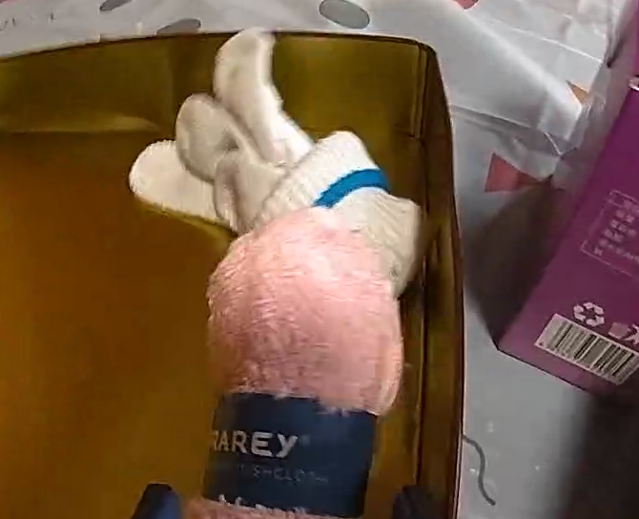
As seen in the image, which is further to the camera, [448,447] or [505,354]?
[505,354]

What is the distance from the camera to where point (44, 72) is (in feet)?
0.83

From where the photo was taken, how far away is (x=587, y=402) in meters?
0.18

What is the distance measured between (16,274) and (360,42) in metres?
0.17

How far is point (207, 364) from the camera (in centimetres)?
19.1

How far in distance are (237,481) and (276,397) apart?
0.02m

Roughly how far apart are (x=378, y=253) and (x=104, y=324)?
0.10 m

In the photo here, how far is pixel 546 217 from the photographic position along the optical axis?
0.645ft

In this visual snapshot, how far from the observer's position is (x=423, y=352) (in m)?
0.17

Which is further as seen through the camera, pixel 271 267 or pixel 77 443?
pixel 77 443

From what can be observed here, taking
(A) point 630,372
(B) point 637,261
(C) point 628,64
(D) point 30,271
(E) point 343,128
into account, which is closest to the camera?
(C) point 628,64

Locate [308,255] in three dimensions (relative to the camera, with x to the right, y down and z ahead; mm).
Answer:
(-3, -1, 146)

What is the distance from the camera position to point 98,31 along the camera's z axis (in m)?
0.35

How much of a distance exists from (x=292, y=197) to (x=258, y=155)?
0.03 meters

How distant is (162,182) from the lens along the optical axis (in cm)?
23.3

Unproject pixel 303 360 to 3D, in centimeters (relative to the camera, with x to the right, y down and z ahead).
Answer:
(-0.4, 2.4, 13.7)

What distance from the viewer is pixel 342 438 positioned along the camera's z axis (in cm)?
13.3

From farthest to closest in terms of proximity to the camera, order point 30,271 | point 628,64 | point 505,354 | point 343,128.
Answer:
point 343,128
point 30,271
point 505,354
point 628,64

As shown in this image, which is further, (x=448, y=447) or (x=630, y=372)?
(x=630, y=372)

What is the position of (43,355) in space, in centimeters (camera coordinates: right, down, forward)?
(-10.1, 3.3, 19.5)

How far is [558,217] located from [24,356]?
0.623ft

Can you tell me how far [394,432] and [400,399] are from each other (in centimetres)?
1.1

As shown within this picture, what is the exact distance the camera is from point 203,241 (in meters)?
0.23
